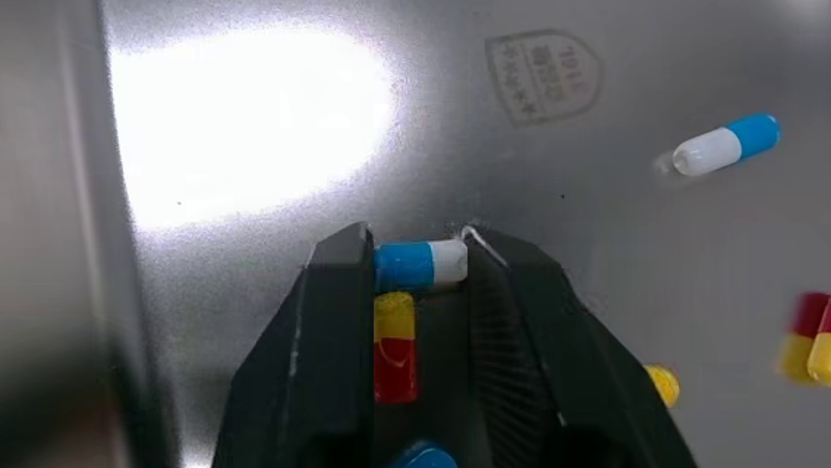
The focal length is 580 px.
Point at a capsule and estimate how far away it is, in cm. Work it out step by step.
Position in the image: (749, 135)
Edge pixels: (675, 165), (778, 125)
Apparent span = sqrt((778 - 675)**2 + (165 - 125)**2) = 110 px
Actual span ~ 2.3 cm
Distance = focal length * actual span / apparent span = 580 * 2.3 / 110 = 12.1 cm
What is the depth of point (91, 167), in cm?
9.7
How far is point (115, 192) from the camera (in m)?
0.097
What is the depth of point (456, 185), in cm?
11.1
